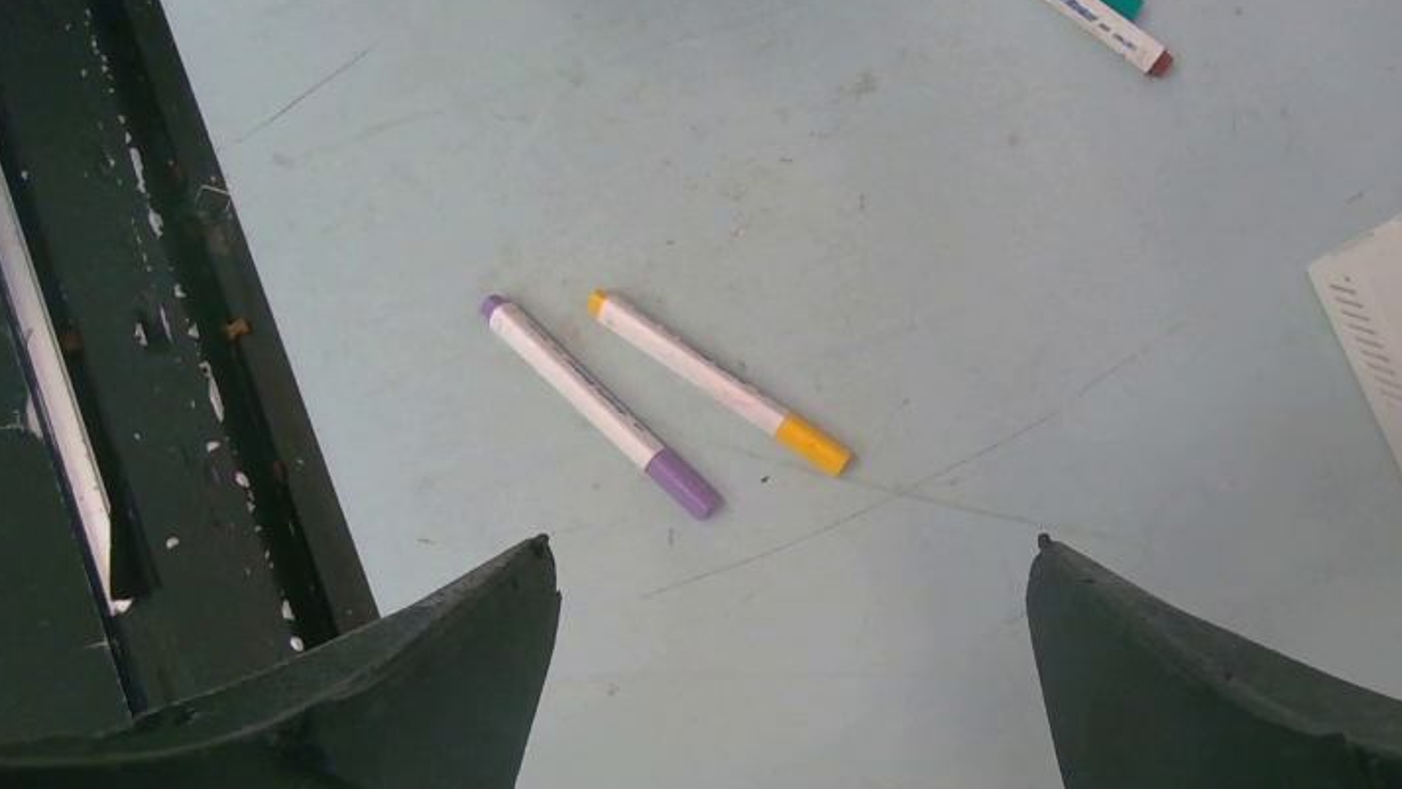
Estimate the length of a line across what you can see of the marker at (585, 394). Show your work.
True span ≈ 12.3 cm
Edge pixels: (485, 301), (713, 512)
Span in pixels = √((713 − 485)² + (512 − 301)²) = 311 px
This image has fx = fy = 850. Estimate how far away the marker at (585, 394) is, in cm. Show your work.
Depth = focal length × true span ÷ span in pixels = 850 × 12.3 ÷ 311 = 33.6 cm
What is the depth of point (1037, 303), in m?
0.369
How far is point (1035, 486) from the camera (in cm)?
35.7
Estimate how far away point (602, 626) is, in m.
0.332
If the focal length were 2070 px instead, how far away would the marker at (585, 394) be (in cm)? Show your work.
Depth = focal length × true span ÷ span in pixels = 2070 × 12.3 ÷ 311 = 81.9 cm
